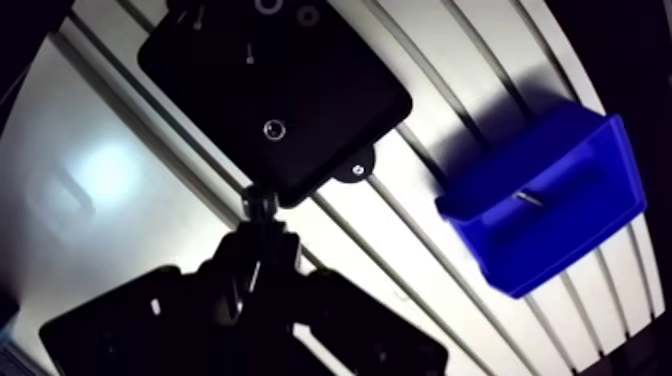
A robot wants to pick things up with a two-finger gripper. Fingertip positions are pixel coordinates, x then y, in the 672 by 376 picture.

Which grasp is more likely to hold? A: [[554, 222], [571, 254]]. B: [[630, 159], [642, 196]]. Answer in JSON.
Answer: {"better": "A", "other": "finger_hits_object"}

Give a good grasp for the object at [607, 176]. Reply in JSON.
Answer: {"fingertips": [[510, 136], [539, 180]]}

